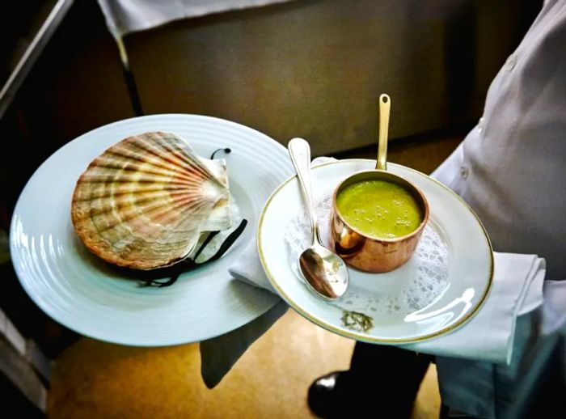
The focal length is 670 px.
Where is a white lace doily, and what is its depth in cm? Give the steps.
Pixel: (378, 302)
Edge pixels: (285, 236), (443, 289)
Size in pixels = sqrt((443 - 285)**2 + (289 - 236)**2) = 167 px
Physical size ~ 14.1 cm
Distance = focal length * physical size / size in pixels = 670 * 14.1 / 167 = 56.6 cm
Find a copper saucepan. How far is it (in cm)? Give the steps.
Pixel: (364, 242)
Edge pixels: (370, 271), (388, 96)
Size in pixels = sqrt((388 - 370)**2 + (271 - 96)**2) = 176 px
Physical size ~ 14.6 cm
Distance = focal length * physical size / size in pixels = 670 * 14.6 / 176 = 55.6 cm
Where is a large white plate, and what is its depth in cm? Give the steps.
Pixel: (124, 298)
Edge pixels: (23, 284), (289, 172)
Size in pixels = sqrt((289 - 23)**2 + (284 - 172)**2) = 289 px
Physical size ~ 25.1 cm
Distance = focal length * physical size / size in pixels = 670 * 25.1 / 289 = 58.2 cm
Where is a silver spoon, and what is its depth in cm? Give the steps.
Pixel: (316, 255)
Edge pixels: (295, 138), (331, 298)
Size in pixels = sqrt((331 - 295)**2 + (298 - 138)**2) = 164 px
Physical size ~ 13.6 cm
Distance = focal length * physical size / size in pixels = 670 * 13.6 / 164 = 55.6 cm
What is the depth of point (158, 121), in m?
0.70
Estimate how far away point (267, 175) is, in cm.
66.0
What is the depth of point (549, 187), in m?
0.67
